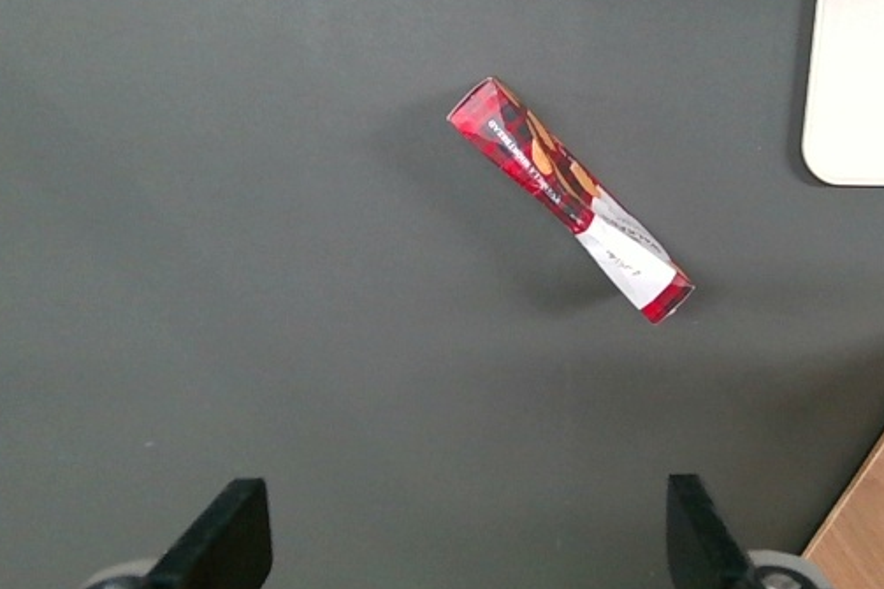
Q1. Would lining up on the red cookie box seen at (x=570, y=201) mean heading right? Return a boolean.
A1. True

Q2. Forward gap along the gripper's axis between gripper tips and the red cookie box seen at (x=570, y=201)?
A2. That'd be 31.8 centimeters.

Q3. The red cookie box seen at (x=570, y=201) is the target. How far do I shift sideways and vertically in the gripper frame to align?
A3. You'd move 5.3 centimeters right and 4.4 centimeters up.

